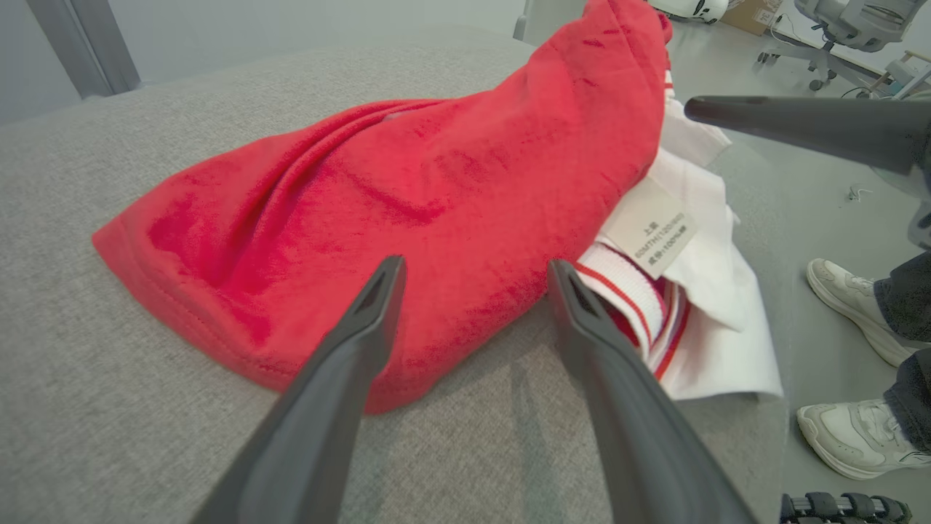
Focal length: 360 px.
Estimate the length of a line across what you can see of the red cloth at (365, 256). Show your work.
True span ≈ 18.4 cm
Opposite edges: (180, 334), (659, 135)
Span in the image = √((659 - 180)² + (334 - 135)²) = 519 px
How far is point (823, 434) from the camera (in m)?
0.502
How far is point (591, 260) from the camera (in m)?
0.126
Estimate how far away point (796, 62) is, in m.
2.571
